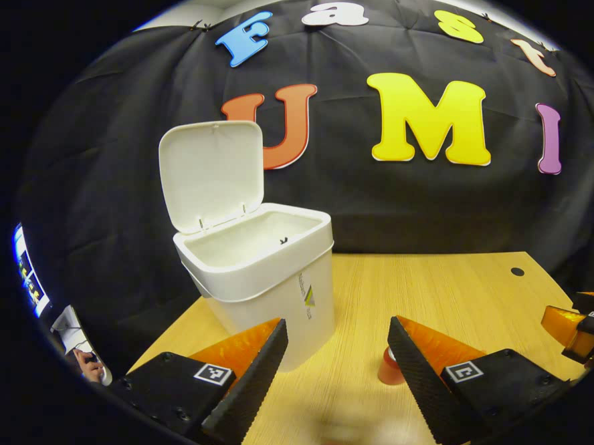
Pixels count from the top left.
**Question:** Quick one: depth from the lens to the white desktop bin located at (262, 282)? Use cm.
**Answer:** Looks like 21.9 centimetres.

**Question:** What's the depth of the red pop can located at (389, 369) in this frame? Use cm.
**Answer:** Estimated at 21.7 centimetres.

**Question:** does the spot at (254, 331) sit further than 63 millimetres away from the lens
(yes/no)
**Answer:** yes

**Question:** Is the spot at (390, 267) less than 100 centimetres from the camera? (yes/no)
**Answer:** yes

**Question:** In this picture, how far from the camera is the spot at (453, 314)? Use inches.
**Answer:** About 13.8 inches from the camera.

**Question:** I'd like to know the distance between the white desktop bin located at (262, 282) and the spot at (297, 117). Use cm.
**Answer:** About 50.4 centimetres, straight-line.

